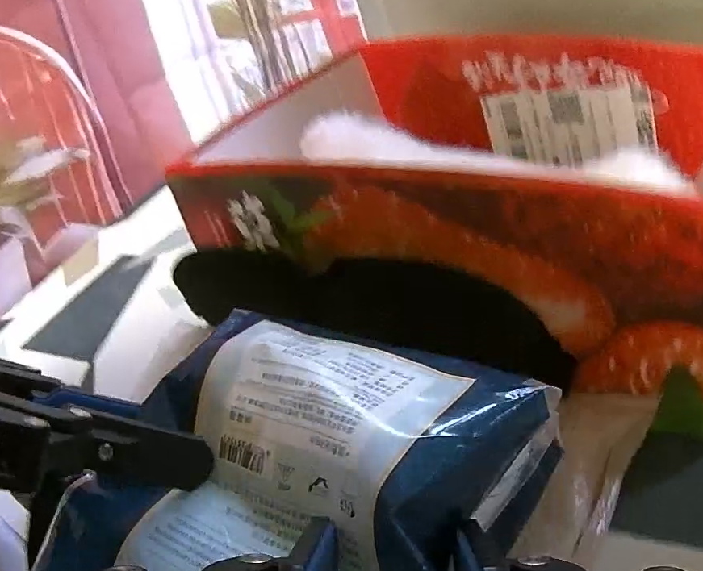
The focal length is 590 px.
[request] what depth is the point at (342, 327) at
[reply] Around 298 millimeters
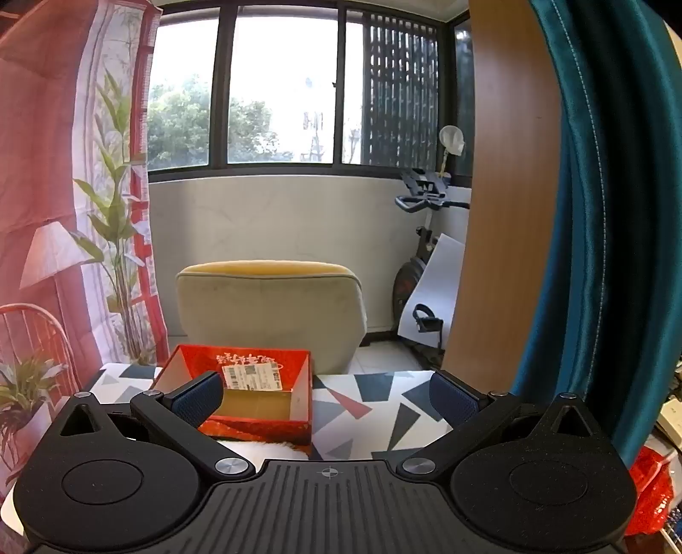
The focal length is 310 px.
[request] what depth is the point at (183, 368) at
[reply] Around 675 millimeters
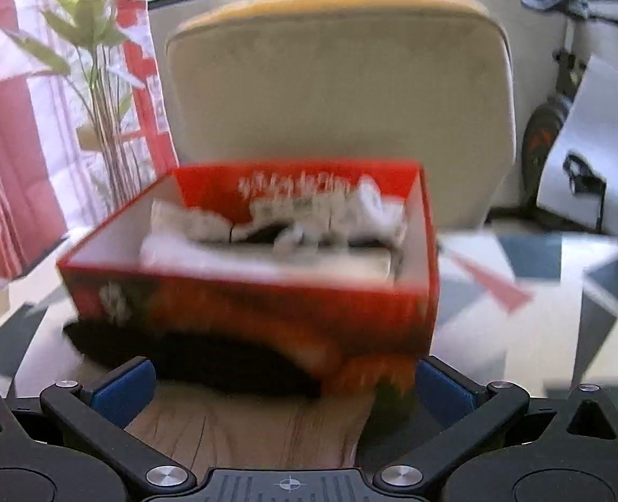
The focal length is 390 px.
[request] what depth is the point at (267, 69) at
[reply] Around 407 millimeters
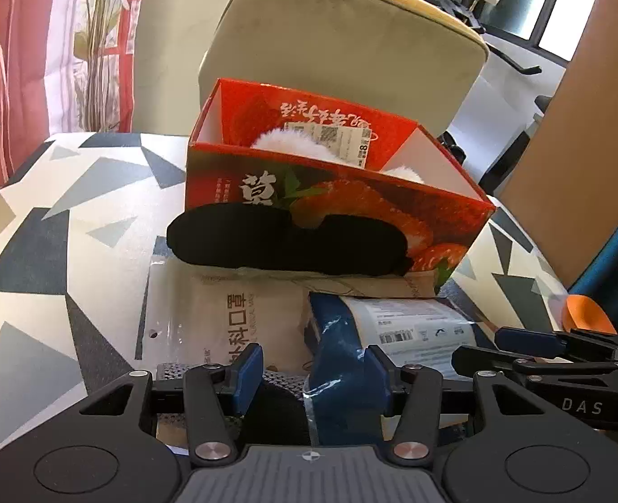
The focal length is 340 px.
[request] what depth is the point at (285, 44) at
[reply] Around 410 millimeters
